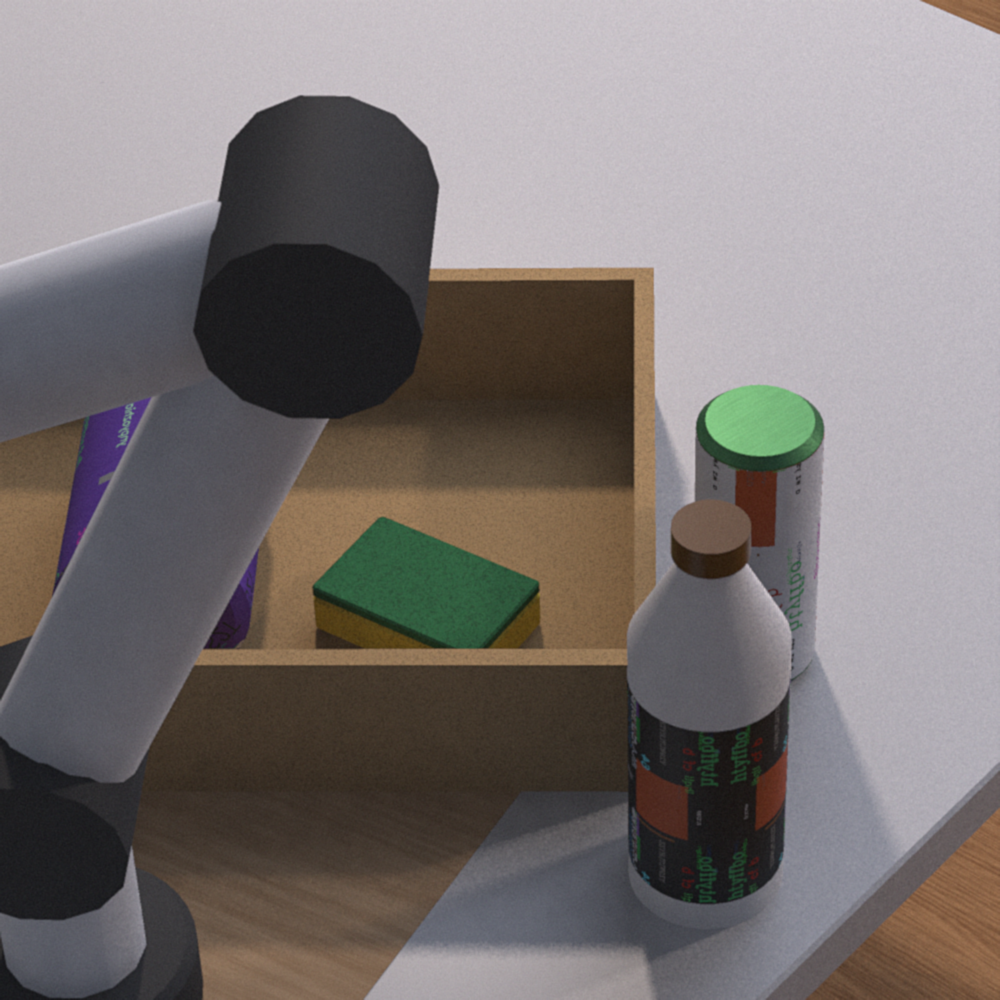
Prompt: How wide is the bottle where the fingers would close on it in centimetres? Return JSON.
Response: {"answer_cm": 6}

